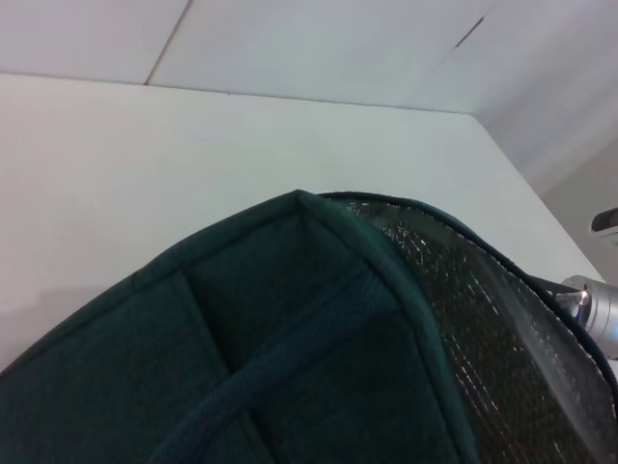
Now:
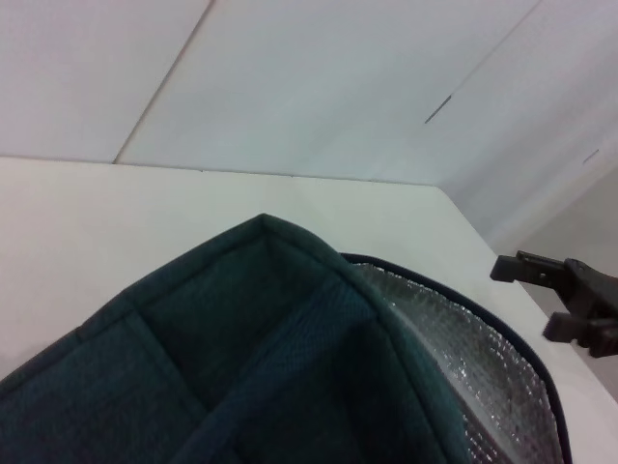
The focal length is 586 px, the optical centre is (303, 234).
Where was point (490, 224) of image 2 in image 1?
[527, 156]
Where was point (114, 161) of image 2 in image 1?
[145, 83]
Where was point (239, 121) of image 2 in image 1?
[265, 43]
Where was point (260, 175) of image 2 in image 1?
[287, 100]
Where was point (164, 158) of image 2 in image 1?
[193, 80]
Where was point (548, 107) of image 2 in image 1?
[588, 31]
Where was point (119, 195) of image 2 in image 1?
[151, 115]
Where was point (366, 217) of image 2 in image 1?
[393, 142]
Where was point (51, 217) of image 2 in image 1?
[89, 132]
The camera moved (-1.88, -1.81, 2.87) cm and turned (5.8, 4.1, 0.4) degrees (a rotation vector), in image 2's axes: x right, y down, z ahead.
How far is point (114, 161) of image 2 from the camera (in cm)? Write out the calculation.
Match in image 1: (145, 83)
Lens distortion: small
Without the rotation = (145, 83) rotated by (-5.8, -4.1, -0.4) degrees = (102, 144)
Shift in y = 144 - 161 = -17 px
Pixels from centre = 144 - 234 = -90 px
Depth = (focal length * move down - pixels from centre * move ahead) / shift = (586 * (-1.81) - (-90) * 2.87) / (-17) = (-1060.66 - (-258.3)) / (-17) = -802.36 / (-17) = 47.2 cm
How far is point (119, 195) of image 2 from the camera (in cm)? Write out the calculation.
Match in image 1: (151, 115)
Lens distortion: small
Without the rotation = (151, 115) rotated by (-5.8, -4.1, -0.4) degrees = (107, 175)
Shift in y = 175 - 195 = -20 px
Pixels from centre = 175 - 234 = -59 px
Depth = (focal length * move down - pixels from centre * move ahead) / shift = (586 * (-1.81) - (-59) * 2.87) / (-20) = (-1060.66 - (-169.33)) / (-20) = -891.33 / (-20) = 44.6 cm
